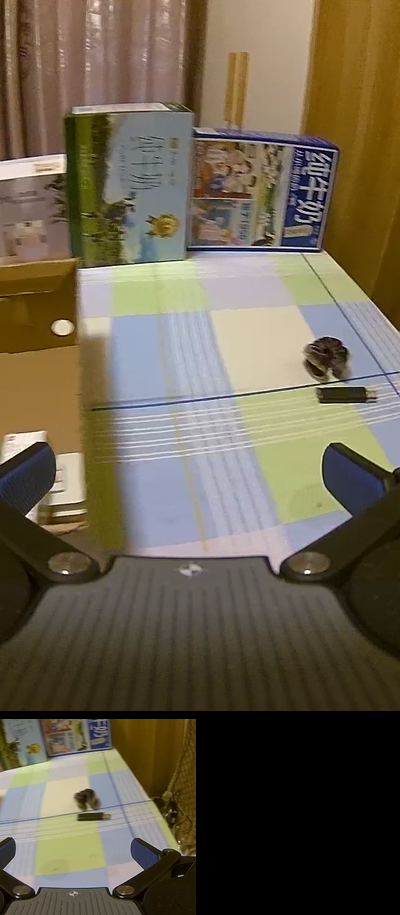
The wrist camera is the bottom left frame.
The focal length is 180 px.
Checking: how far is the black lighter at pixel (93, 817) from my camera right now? Around 44.3 cm.
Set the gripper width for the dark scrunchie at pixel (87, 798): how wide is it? Around 5.7 cm.
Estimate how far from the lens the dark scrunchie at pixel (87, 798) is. Around 47.0 cm.
